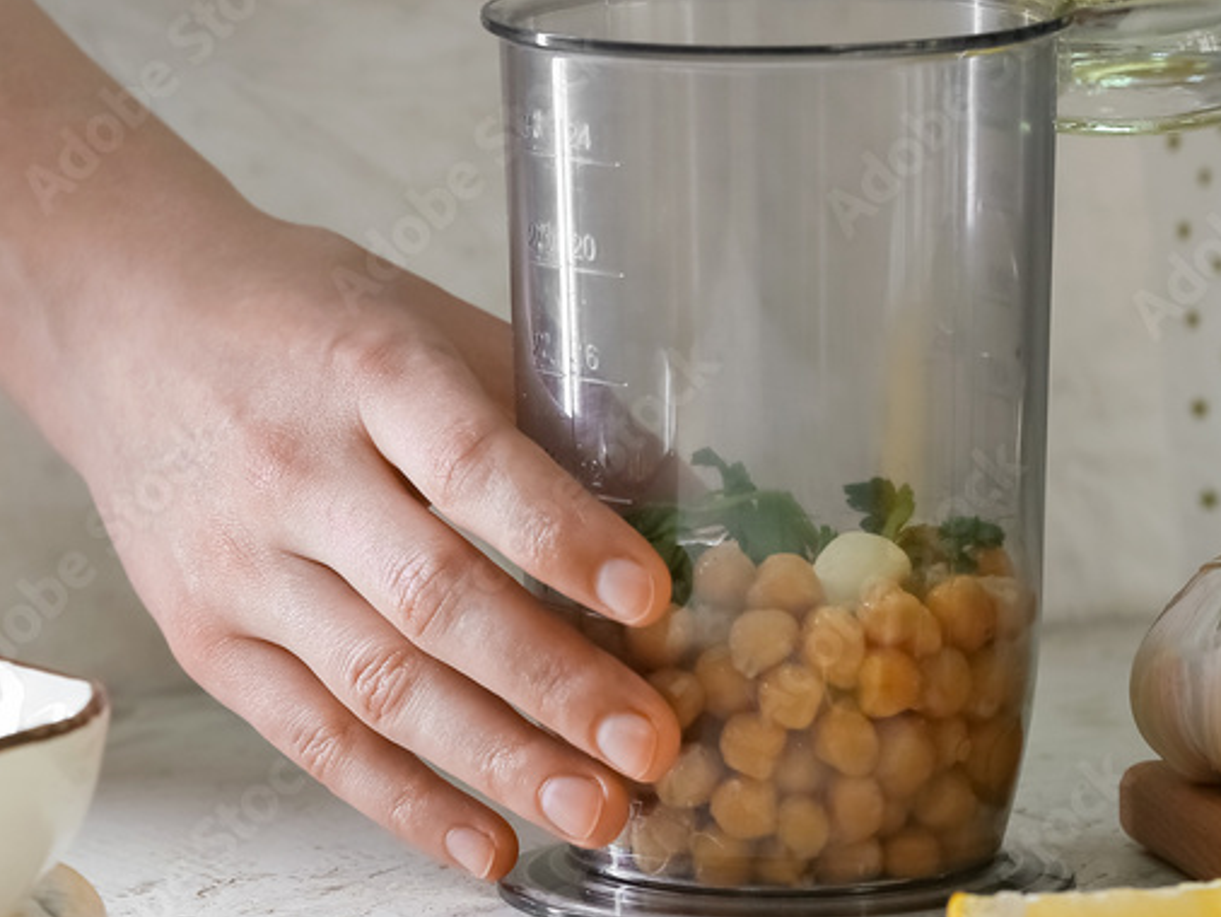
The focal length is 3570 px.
<question>If I'm looking through this camera, how far away is the blender jar base in cm? Round it. Just the number.</question>
<answer>62</answer>
